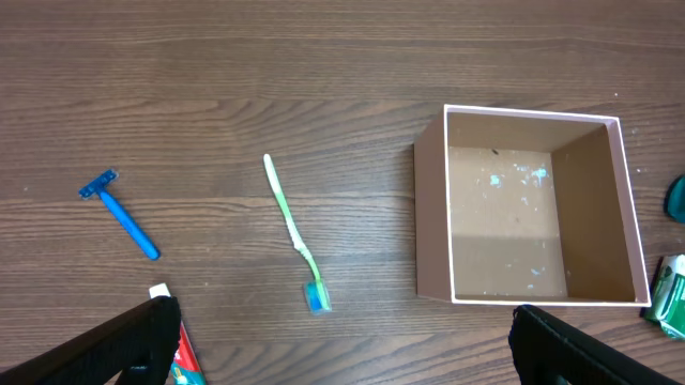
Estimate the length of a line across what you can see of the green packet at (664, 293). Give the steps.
Physical size ≈ 8.5 cm
Endpoints: (664, 258), (664, 330)
Size in the image = 330 - 258 = 72 px
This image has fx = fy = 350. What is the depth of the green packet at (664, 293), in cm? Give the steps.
Depth = focal length * physical size / size in the image = 350 * 8.5 / 72 = 41.3 cm
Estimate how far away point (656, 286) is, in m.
0.41
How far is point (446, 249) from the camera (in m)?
0.31
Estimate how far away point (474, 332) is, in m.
0.39
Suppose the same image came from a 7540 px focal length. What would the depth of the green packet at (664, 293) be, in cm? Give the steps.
Depth = focal length * physical size / size in the image = 7540 * 8.5 / 72 = 890.1 cm
